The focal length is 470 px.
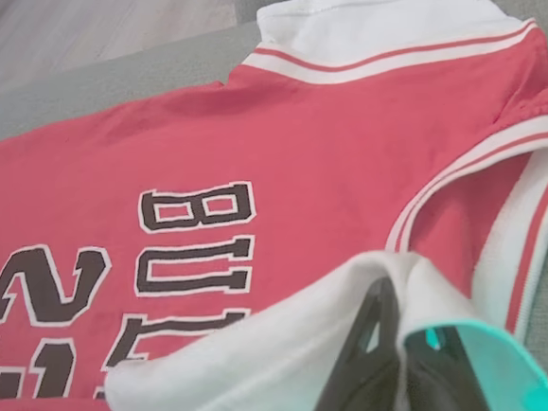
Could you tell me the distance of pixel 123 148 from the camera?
0.29 meters

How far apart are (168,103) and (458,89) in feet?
0.54

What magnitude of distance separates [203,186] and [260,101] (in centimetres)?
5.5

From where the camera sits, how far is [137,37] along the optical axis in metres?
1.38

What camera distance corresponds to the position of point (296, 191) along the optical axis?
0.692 ft

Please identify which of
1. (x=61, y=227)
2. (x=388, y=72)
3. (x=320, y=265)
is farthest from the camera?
(x=61, y=227)

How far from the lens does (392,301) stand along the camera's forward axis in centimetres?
9.0

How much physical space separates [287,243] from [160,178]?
0.308 ft

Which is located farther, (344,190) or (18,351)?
(18,351)

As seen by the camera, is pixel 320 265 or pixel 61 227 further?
pixel 61 227

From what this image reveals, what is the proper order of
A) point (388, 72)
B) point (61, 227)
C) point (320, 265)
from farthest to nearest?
point (61, 227) > point (388, 72) > point (320, 265)

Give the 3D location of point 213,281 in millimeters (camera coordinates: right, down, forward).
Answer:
(-24, 32, 203)

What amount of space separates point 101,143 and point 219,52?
96mm

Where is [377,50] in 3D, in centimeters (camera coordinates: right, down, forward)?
(5.2, -7.8, 23.9)

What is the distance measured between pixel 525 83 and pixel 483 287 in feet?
0.29

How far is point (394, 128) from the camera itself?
0.20 meters

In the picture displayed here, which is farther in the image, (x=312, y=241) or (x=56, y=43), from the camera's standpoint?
(x=56, y=43)

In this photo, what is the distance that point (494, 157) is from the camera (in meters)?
0.16

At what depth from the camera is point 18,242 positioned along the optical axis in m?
0.29

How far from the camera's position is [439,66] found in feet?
0.69

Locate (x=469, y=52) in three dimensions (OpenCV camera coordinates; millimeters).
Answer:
(88, -71, 205)

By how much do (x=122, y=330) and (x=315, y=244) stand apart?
0.09 metres

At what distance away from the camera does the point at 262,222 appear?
210mm
